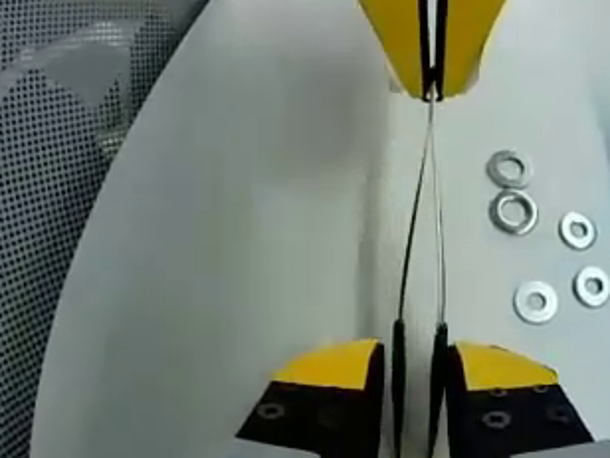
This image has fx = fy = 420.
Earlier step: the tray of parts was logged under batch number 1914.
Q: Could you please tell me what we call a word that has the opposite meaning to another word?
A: An antonym
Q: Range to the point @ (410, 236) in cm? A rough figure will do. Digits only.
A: 15
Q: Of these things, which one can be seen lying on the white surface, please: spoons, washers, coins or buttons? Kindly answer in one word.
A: Washers
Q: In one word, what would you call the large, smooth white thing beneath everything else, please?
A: Table
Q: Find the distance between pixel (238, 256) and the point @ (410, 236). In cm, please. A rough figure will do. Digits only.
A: 7
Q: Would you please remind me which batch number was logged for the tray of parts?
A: Batch number 1914
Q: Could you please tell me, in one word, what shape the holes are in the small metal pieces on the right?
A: Round
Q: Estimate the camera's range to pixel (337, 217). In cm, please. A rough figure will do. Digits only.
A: 16
